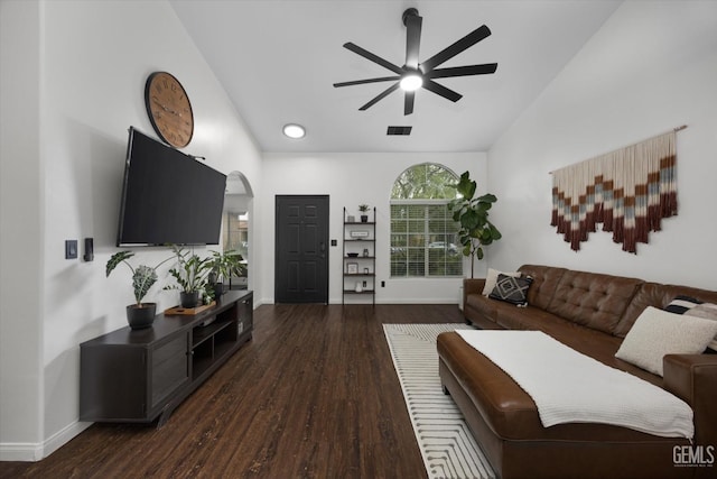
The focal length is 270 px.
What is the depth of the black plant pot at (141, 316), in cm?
197.8
